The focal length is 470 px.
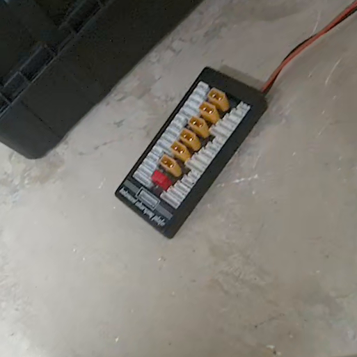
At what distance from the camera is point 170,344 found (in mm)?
388

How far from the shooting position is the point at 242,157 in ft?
1.414

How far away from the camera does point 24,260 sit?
0.470 meters

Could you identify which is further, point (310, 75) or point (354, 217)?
point (310, 75)

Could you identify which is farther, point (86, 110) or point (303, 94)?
point (86, 110)

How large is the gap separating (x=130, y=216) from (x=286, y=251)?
0.467 feet

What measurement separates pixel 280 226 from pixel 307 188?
0.036m

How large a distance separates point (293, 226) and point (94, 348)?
0.197 meters

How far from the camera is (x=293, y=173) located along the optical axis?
1.345 ft

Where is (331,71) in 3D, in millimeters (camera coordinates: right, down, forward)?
(123, -83, 434)

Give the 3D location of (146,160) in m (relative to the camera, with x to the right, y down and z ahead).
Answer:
(-0.033, -0.016, 0.441)

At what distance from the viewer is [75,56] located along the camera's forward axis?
44.0 cm

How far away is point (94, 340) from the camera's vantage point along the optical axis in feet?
1.350

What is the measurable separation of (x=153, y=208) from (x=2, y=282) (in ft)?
0.616

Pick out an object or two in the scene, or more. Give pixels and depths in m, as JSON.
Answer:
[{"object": "small black connector board", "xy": [191, 150], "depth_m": 0.433}]

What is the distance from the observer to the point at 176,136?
1.449 ft

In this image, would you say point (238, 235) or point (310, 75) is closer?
point (238, 235)

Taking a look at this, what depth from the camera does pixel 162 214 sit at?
416 millimetres
